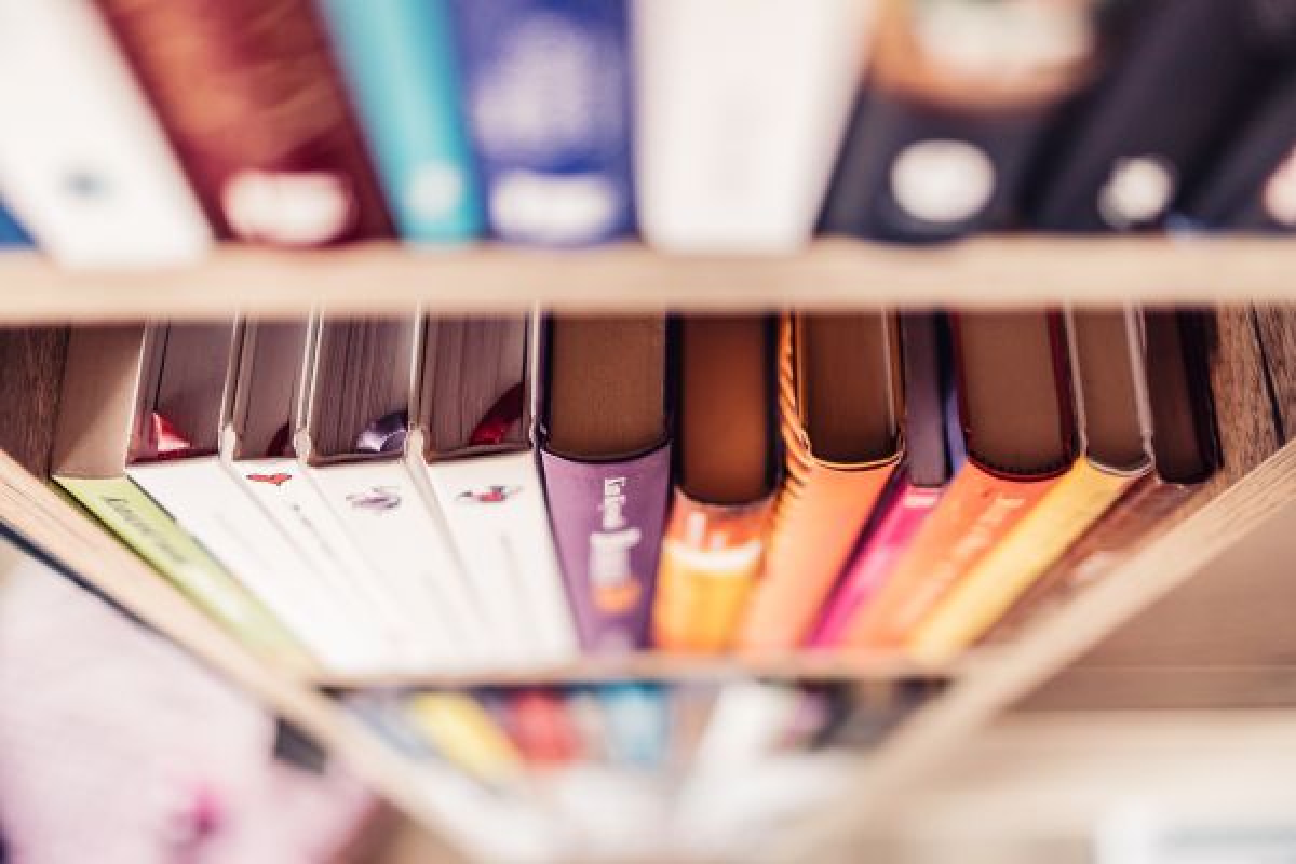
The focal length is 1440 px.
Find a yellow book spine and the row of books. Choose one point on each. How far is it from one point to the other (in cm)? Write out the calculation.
Yellow book spine: pixel (1016, 562), depth ≈ 57.9 cm
Row of books: pixel (640, 474), depth ≈ 50.7 cm
Offset in the image plane ≈ 15.6 cm
Depth offset = 57.9 - 50.7 = 7.2 cm
Straight-line distance = sqrt(offset in the image plane^2 + depth offset^2) = sqrt(15.6^2 + 7.2^2) = 17.2 cm
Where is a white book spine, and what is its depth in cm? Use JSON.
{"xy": [258, 558], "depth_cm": 56.9}
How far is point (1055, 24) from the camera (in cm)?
35.3
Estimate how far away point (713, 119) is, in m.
0.365
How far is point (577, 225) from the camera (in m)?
0.385
